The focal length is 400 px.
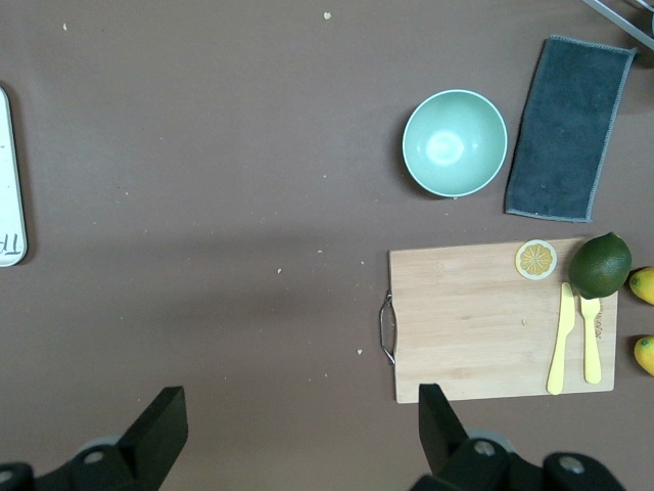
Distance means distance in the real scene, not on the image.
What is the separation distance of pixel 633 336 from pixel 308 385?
49.5 centimetres

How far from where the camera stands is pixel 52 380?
2.019ft

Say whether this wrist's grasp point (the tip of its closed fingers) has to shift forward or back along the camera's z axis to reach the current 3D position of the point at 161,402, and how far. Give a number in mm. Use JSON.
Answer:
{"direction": "back", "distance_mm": 30}

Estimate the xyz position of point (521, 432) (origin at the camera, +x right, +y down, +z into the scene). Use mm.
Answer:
(300, 289, 612)

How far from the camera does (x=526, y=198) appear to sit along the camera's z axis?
0.559 m

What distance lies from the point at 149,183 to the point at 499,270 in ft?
1.698

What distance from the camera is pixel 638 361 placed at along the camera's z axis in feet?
1.887

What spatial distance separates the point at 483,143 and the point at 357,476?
54.3cm

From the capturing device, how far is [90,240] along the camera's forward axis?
0.580m

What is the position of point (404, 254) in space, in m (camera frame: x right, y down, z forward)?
(0.107, 0.010, 0.565)

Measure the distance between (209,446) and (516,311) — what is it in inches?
20.44

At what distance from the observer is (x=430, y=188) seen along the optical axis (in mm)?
519

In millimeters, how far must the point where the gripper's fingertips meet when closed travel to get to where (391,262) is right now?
417

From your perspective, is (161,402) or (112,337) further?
(112,337)

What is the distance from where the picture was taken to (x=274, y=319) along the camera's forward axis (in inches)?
23.40

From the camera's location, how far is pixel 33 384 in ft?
2.024

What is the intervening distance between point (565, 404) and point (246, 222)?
55.9 cm

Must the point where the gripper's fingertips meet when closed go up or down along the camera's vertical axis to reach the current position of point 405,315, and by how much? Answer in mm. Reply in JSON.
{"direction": "down", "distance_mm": 40}

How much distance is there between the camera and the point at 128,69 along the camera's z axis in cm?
54.3

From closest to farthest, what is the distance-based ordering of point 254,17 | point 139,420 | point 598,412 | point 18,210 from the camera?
point 139,420 → point 254,17 → point 18,210 → point 598,412

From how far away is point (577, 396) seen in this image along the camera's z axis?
60.1 cm

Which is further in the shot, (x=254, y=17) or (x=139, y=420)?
(x=254, y=17)

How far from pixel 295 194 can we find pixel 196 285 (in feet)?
0.659

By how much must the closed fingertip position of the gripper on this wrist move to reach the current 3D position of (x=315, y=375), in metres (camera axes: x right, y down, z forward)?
(-0.011, 0.138, 0.443)

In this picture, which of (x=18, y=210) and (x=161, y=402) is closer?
(x=161, y=402)

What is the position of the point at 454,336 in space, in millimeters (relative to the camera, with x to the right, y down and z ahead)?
(184, 131, 582)

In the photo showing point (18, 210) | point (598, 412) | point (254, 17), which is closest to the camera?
point (254, 17)
